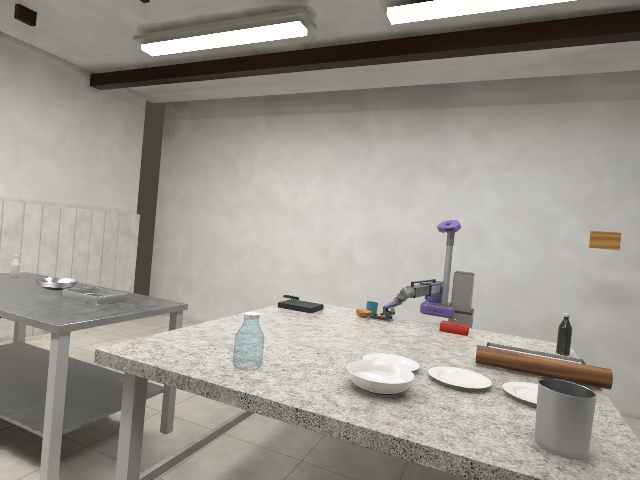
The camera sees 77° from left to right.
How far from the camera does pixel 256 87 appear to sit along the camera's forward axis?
5.074 m

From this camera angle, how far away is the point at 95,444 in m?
2.550

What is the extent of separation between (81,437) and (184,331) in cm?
126.0

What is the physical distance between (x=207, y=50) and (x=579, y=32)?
3285 mm

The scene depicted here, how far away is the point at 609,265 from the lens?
388.5 cm

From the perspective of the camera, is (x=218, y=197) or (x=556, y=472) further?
(x=218, y=197)

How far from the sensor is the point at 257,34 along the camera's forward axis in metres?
3.331

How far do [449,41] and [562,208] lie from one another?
2.055 meters

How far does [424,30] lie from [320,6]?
895 mm

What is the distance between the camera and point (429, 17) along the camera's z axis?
285.1 centimetres

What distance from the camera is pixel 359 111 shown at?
4.962m

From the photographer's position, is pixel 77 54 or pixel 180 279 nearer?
pixel 77 54

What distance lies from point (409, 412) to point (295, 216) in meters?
4.073

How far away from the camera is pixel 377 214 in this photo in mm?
4837

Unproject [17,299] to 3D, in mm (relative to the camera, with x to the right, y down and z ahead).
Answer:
(-1843, 363, 2457)

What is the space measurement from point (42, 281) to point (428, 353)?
2720 millimetres

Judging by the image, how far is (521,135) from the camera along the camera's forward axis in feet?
13.856

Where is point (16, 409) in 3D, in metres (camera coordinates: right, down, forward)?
(-1.732, 0.967, 2.301)

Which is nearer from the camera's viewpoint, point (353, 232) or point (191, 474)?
point (191, 474)

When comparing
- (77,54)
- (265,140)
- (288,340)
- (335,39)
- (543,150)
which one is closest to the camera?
(288,340)

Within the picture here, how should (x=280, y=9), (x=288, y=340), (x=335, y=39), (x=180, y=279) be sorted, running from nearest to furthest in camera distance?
1. (x=288, y=340)
2. (x=280, y=9)
3. (x=335, y=39)
4. (x=180, y=279)

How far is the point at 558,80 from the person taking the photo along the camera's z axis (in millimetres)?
4097

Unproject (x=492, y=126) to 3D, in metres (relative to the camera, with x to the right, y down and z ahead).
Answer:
(1.857, -1.222, 4.340)
